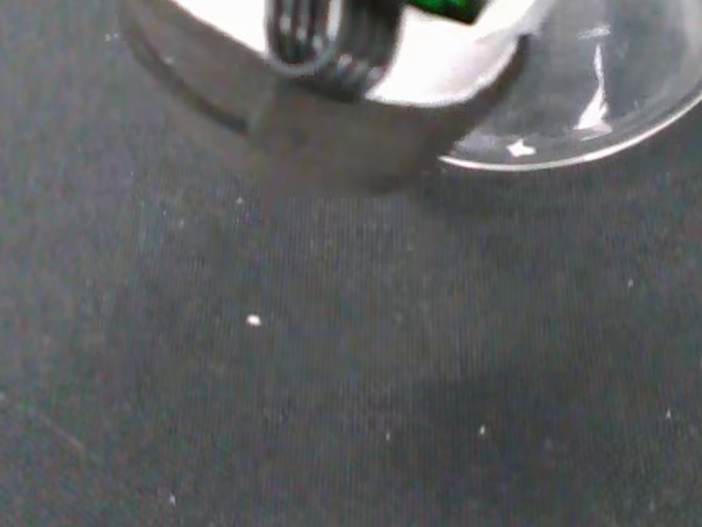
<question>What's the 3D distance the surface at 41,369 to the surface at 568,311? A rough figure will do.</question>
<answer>approximately 74 mm</answer>
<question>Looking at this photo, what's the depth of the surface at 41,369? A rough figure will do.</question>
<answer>approximately 144 mm</answer>
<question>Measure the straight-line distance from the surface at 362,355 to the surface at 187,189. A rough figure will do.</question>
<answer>approximately 42 mm</answer>
